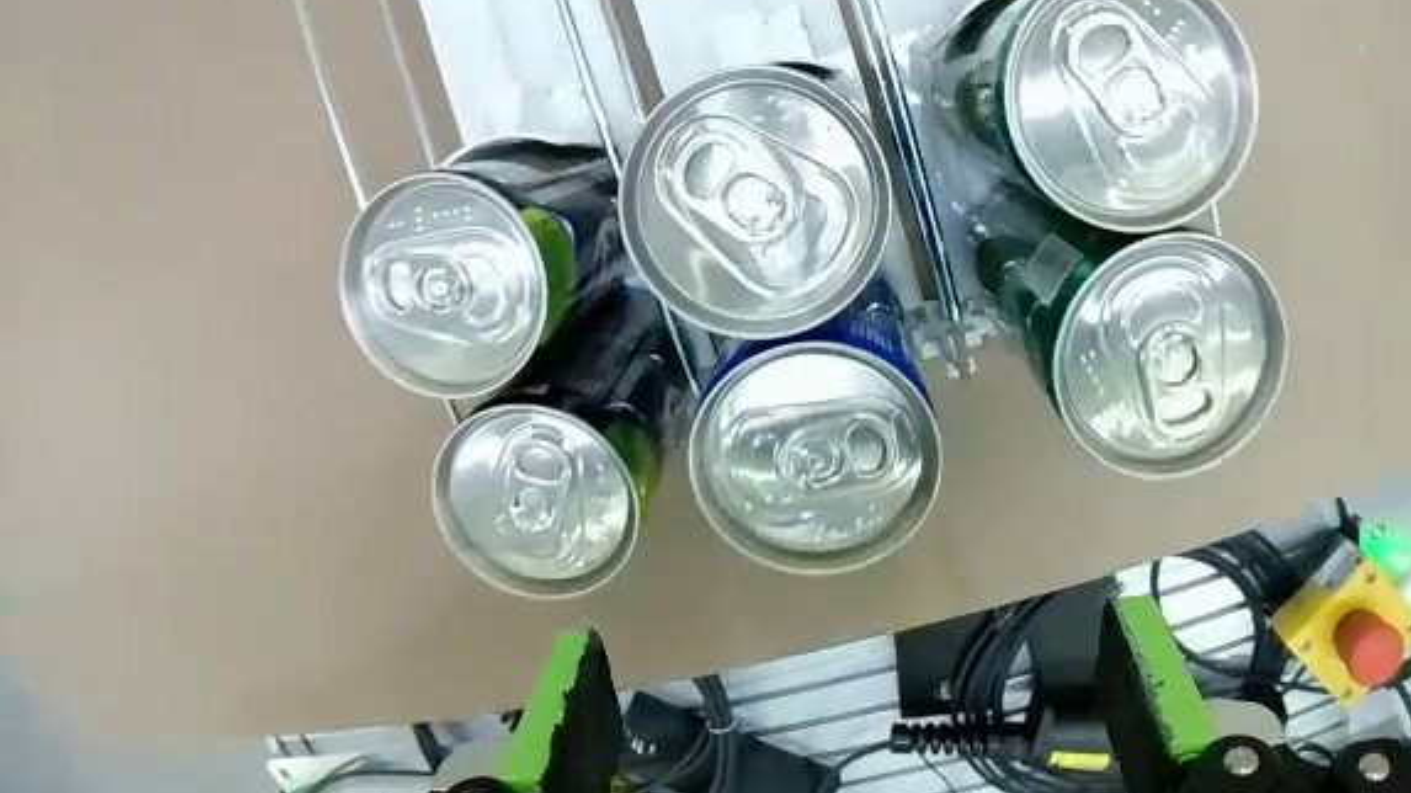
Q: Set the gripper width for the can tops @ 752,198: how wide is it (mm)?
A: 50 millimetres.
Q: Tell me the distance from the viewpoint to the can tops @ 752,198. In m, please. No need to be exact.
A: 0.16 metres.
